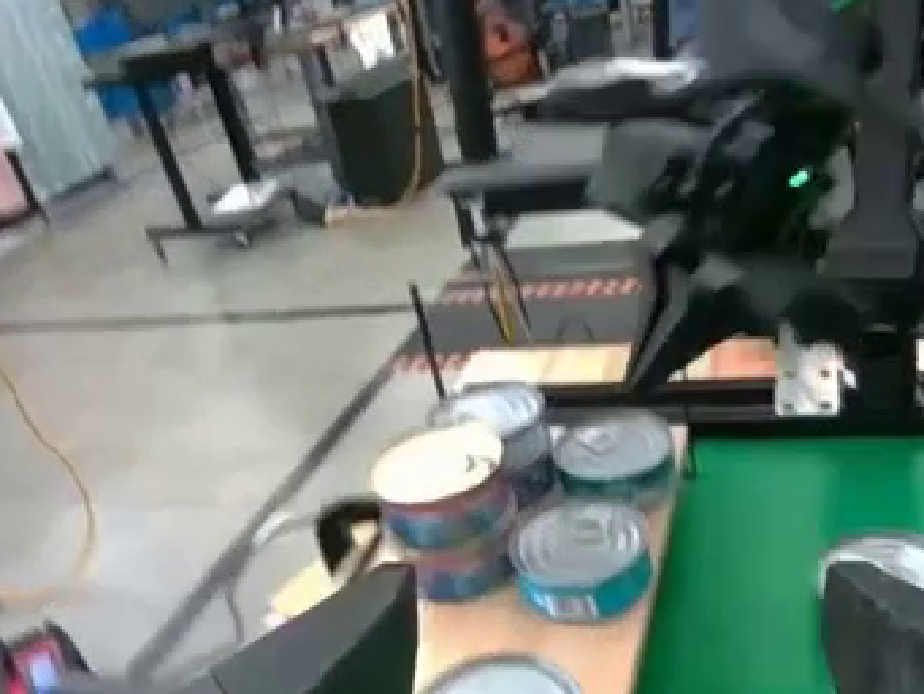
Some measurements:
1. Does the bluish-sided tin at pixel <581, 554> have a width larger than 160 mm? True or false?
False
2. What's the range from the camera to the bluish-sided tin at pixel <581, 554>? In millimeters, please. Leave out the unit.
527
